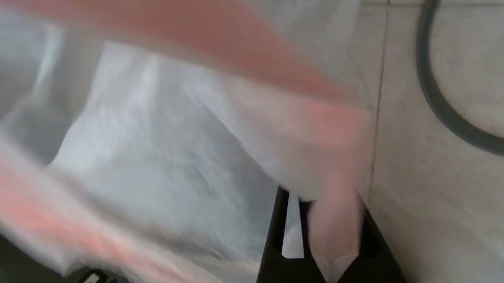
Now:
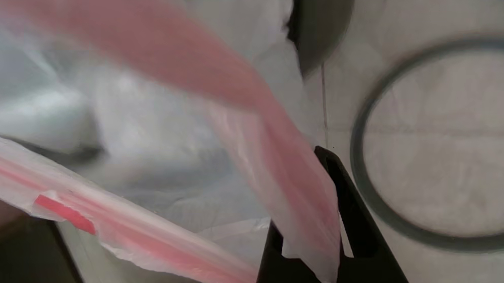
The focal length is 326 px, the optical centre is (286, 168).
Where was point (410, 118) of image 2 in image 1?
out of view
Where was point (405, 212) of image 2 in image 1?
[469, 114]
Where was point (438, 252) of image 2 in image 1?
[499, 162]
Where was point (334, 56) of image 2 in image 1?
out of view
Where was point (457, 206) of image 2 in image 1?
out of view
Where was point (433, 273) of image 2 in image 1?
[488, 186]
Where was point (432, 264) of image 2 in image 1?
[488, 176]
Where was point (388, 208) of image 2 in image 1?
[450, 108]
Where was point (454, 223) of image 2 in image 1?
out of view
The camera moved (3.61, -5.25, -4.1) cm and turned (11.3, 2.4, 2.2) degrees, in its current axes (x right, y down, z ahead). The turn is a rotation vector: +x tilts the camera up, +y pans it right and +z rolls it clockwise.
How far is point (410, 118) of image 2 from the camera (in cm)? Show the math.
Same point in image 1: out of view, so can't triangulate
Depth by eye: about 36.2 cm
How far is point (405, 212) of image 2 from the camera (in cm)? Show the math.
Same point in image 1: (469, 114)
Lens distortion: small
With the camera's turn undone = (469, 114) rotated by (-11.3, -2.4, -2.2) degrees = (448, 173)
Parallax in x = 448 - 405 = 43 px
Pixels from centre = 448 - 286 = 162 px
Depth = (focal length * move right - pixels from centre * move ahead) / parallax = (326 * 3.61 - 162 * (-4.1)) / 43 = (1176.86 - (-664.2)) / 43 = 1841.06 / 43 = 42.8 cm
